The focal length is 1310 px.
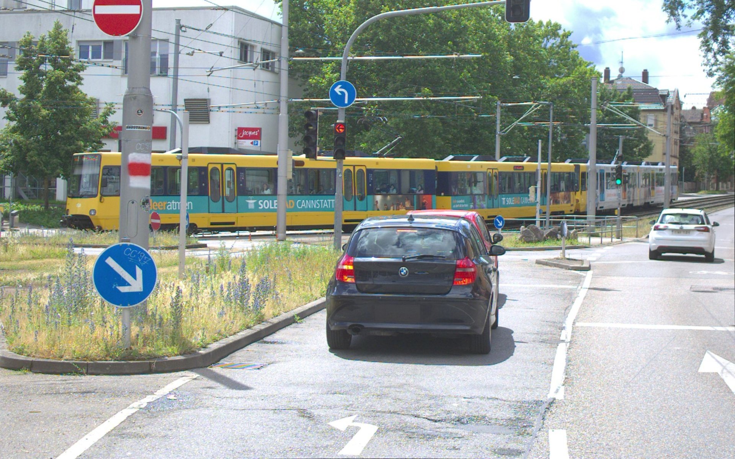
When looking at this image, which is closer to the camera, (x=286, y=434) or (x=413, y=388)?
(x=286, y=434)

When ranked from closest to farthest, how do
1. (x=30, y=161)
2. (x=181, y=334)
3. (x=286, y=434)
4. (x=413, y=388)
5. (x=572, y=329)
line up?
1. (x=286, y=434)
2. (x=413, y=388)
3. (x=181, y=334)
4. (x=572, y=329)
5. (x=30, y=161)

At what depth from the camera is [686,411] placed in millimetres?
10112

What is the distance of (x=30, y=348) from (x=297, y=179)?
37.6 metres

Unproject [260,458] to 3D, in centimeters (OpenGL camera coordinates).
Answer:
(-64, -143, -806)

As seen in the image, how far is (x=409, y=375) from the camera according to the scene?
1209 cm

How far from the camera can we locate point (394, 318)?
13.1 metres

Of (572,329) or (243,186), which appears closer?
(572,329)

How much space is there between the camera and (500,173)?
221ft

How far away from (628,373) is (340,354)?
3.01m

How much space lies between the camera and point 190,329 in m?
12.4

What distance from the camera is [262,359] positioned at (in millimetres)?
13047

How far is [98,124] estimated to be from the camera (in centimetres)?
7196

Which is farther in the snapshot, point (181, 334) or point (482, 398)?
point (181, 334)

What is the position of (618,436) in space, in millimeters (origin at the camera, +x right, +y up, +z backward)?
(1742, -1445, -9005)

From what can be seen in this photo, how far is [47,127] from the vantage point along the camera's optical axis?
7138 cm

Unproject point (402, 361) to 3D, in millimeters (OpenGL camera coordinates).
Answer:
(379, -1356, -13127)

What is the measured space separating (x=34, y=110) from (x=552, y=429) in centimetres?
6668

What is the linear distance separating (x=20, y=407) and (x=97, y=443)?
5.90ft

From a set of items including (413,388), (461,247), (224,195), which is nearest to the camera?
(413,388)

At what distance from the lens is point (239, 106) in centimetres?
7868

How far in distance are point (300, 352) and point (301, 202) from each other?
140 ft

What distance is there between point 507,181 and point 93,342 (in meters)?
57.1
